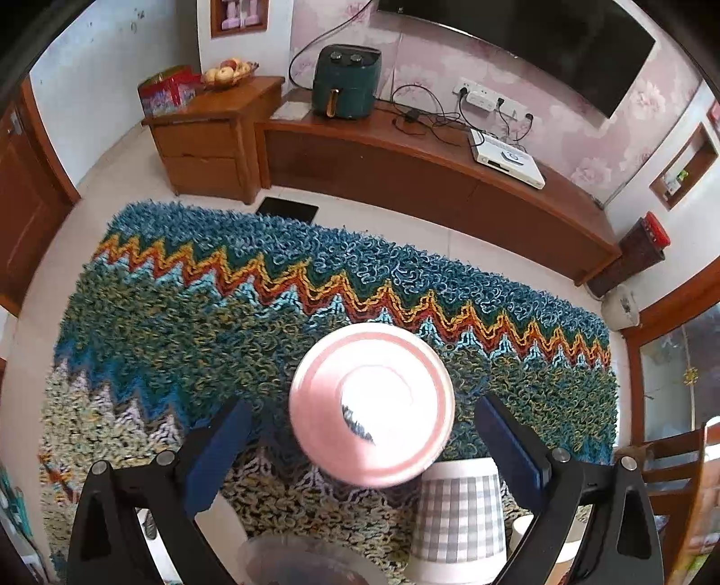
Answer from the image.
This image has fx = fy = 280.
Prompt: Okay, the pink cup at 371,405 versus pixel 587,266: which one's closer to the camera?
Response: pink cup at 371,405

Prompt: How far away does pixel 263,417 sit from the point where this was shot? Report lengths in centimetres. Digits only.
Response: 18.2

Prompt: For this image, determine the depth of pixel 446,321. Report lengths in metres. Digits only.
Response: 0.235

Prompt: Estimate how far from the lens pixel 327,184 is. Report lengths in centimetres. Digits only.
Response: 107.0

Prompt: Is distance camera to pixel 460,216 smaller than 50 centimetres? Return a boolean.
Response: False

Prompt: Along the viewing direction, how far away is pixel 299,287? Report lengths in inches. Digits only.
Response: 8.9

